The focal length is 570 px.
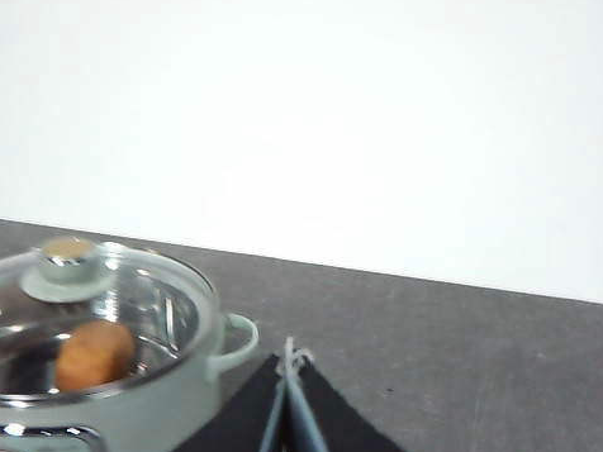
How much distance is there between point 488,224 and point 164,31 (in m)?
0.518

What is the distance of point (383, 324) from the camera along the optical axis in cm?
73.0

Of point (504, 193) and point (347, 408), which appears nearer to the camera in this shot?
point (347, 408)

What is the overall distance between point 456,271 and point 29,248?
636mm

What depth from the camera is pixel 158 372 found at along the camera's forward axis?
15.69 inches

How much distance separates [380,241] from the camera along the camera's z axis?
33.43 inches

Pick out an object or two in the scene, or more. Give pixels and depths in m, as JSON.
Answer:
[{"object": "pot", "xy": [161, 428], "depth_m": 0.411}, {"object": "orange-brown potato", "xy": [93, 352], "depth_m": 0.474}, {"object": "lid", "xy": [67, 295], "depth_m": 0.434}]

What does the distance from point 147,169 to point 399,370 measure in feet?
1.562

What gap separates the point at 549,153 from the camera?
0.759 metres

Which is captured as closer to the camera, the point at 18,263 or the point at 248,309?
the point at 18,263

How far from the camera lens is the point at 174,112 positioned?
81.9 centimetres

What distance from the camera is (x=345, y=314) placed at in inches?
29.37

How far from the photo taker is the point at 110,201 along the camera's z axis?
0.890 metres

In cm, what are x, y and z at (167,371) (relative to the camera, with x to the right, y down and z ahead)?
(-9.6, 10.5, 40.4)

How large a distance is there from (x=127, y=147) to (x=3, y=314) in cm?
39.2

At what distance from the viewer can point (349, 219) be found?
2.766 feet

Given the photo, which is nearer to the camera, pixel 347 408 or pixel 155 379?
pixel 347 408

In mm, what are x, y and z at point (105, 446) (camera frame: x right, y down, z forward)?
(-133, 150, 382)
